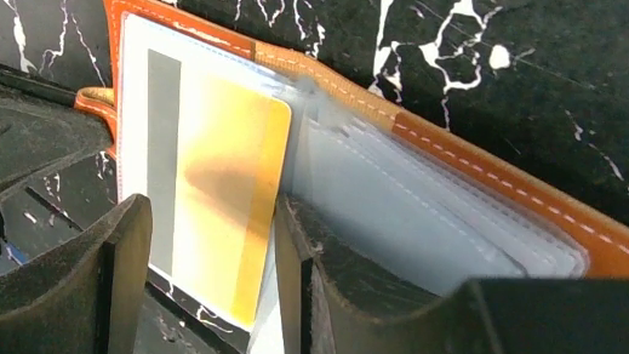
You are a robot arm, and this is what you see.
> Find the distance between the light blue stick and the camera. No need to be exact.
This photo doesn't show any light blue stick.
